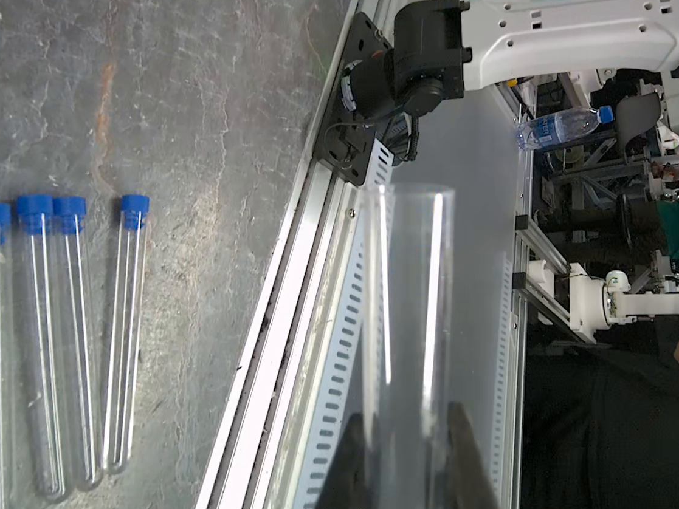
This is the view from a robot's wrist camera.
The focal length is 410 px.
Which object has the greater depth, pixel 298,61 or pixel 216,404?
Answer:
Pixel 298,61.
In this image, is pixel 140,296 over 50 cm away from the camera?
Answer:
Nope.
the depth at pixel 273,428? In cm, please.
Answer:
37.2 cm.
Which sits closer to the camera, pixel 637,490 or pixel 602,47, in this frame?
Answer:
Pixel 602,47.
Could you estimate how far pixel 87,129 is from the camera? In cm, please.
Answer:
28.4 cm.
